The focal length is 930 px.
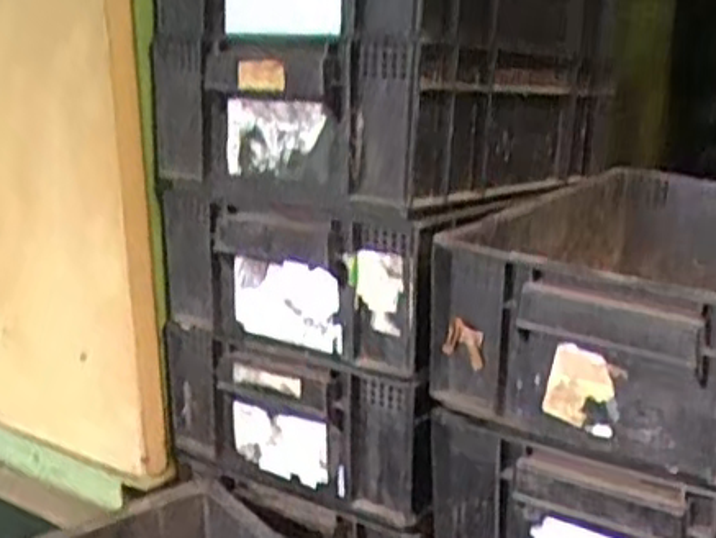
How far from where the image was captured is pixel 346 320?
2.170 ft

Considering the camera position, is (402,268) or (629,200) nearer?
(402,268)

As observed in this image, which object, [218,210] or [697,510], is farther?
[218,210]

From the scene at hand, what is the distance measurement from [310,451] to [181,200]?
218mm

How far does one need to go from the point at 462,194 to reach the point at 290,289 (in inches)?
5.66

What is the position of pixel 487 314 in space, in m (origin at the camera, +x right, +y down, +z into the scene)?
(0.081, 0.028, 0.578)

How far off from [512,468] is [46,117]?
1.523ft

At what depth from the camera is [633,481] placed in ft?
1.769

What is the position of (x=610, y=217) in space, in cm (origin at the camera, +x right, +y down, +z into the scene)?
(23.5, -4.8, 85.7)

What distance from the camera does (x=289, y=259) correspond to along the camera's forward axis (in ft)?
2.206

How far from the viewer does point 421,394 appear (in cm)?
63.3

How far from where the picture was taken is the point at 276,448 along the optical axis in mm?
728

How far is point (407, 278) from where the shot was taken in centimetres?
62.0

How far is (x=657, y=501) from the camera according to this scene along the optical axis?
0.527 meters

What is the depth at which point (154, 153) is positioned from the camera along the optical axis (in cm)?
72.8

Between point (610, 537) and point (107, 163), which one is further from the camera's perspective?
point (107, 163)

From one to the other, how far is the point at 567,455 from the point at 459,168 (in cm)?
20.6

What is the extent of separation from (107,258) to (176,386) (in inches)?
4.72

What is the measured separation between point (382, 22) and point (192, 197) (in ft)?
0.724

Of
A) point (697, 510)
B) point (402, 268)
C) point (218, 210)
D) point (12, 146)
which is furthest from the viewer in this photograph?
point (12, 146)

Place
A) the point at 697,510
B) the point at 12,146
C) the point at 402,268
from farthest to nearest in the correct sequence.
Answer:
1. the point at 12,146
2. the point at 402,268
3. the point at 697,510

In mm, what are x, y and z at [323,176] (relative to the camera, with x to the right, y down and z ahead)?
(-24, -64, 641)

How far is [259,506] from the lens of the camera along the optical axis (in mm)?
749
